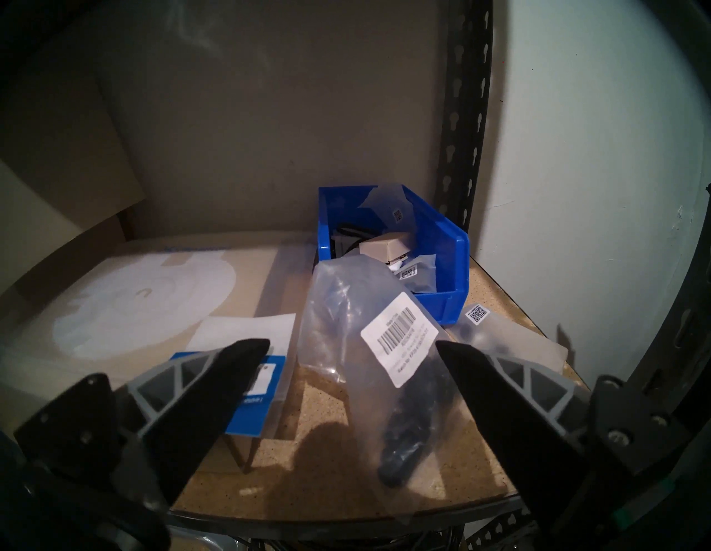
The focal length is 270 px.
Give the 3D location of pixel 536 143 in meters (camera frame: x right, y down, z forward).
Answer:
(0.254, -0.182, 0.337)

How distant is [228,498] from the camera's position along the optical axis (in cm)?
10.7

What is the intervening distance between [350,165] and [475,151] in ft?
0.496

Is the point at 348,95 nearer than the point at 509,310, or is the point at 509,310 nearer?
the point at 509,310

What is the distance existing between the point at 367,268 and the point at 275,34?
29.7 centimetres

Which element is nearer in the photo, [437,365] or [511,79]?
[437,365]

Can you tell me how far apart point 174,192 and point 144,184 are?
0.045 m

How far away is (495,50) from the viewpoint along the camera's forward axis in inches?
10.94

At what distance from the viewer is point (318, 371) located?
0.123 meters

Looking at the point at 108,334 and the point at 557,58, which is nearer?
the point at 108,334

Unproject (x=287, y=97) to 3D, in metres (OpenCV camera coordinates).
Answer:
(-0.077, -0.205, 0.294)

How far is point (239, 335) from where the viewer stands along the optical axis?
0.134m

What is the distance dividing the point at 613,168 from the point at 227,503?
0.611 metres

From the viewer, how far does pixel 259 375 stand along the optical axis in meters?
0.106

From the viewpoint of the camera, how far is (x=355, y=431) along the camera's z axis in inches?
5.00

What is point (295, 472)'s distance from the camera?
0.395 feet

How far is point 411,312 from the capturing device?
0.143 m

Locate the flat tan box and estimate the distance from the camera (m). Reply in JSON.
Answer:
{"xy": [134, 301], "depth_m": 0.166}
